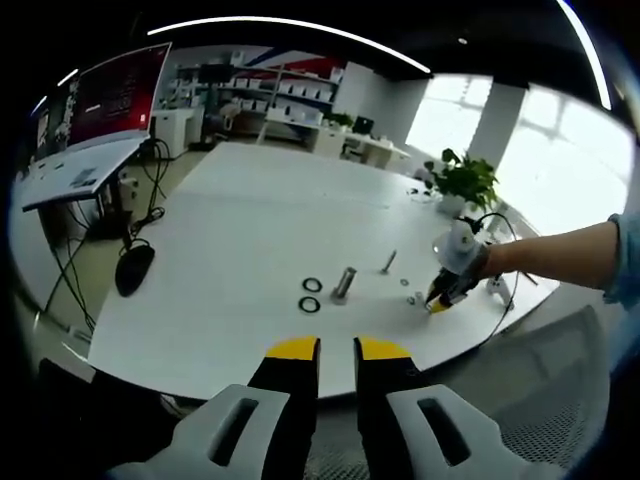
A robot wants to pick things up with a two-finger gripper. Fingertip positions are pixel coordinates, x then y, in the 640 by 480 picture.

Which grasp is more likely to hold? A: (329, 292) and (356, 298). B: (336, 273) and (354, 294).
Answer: B

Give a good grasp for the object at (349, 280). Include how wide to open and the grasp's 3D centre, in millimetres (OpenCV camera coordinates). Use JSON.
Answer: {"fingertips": [[331, 283], [358, 284]], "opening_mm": 49, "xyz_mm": [20, 66, 344]}

